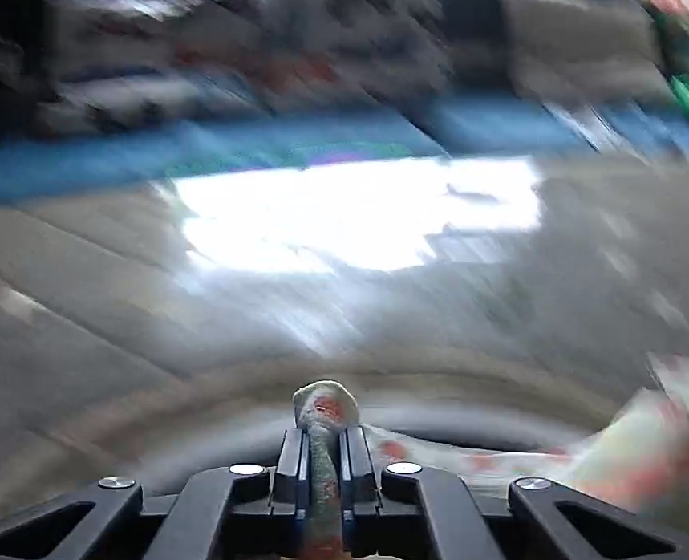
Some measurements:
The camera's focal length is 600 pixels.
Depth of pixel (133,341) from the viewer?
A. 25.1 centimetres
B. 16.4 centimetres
A
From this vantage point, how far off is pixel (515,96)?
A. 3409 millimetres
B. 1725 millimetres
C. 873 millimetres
B
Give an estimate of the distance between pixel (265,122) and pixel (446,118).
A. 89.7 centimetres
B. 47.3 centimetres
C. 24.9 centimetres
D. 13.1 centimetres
B
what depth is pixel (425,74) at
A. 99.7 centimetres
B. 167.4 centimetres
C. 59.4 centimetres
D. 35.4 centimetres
B
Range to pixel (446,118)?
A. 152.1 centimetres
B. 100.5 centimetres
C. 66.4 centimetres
A
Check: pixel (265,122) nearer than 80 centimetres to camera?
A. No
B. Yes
A
